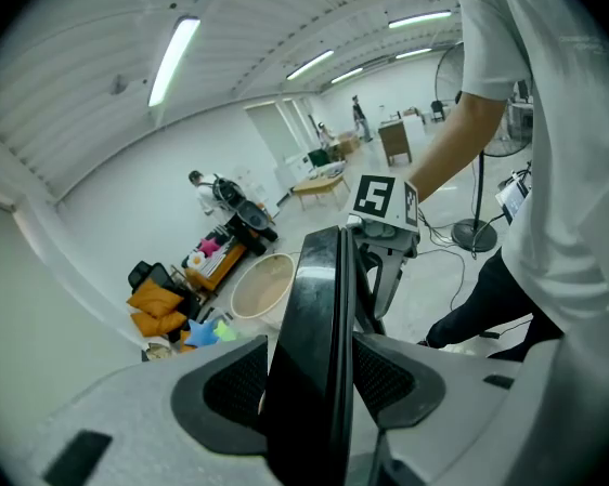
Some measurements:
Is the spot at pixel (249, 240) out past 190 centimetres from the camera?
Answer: Yes.
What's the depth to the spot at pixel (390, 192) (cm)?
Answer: About 18.0 centimetres.
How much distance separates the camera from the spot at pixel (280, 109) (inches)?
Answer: About 163.0 inches.
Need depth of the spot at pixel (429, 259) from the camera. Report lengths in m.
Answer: About 1.164 metres.
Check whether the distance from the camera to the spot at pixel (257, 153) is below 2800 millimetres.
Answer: No.
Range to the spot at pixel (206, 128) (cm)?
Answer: About 261.0 centimetres.
